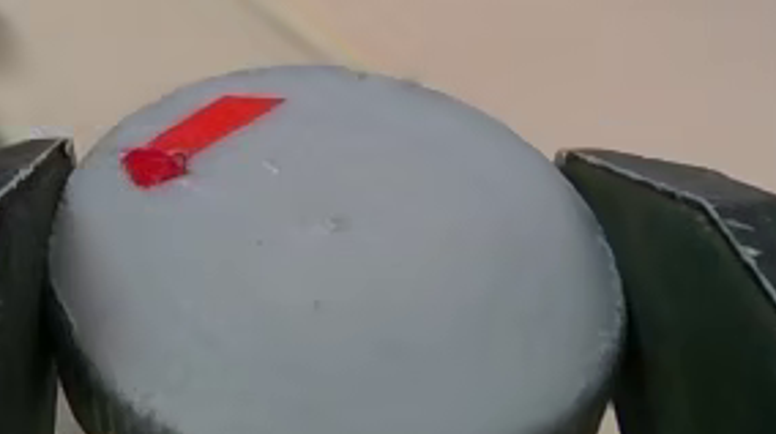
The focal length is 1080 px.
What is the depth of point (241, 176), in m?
0.096
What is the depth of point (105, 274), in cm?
8.6
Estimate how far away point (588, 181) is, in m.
0.096
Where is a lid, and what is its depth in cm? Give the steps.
Location: (331, 304)
Edges: (50, 313), (624, 313)
Size in the image = 624 − 50 = 574 px
Actual size ≈ 4.5 cm
Depth = focal length × actual size / size in the image = 1080 × 4.5 / 574 = 8.5 cm
